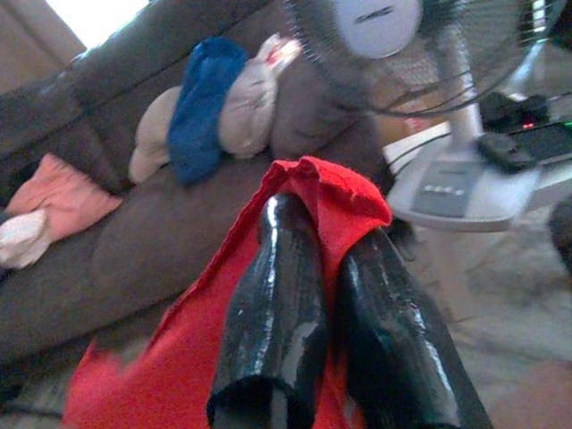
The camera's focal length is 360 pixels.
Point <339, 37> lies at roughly 45.3 cm from the camera.
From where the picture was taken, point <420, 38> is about 44.4 cm away.
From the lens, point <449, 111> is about 51.7 cm away.
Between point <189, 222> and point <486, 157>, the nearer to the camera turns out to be point <486, 157>.
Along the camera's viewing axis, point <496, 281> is 89.4 cm out.
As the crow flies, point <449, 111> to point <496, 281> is 57.7 cm.
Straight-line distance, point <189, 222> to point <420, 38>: 71.8 cm.
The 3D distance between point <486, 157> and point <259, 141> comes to 54.6 cm.
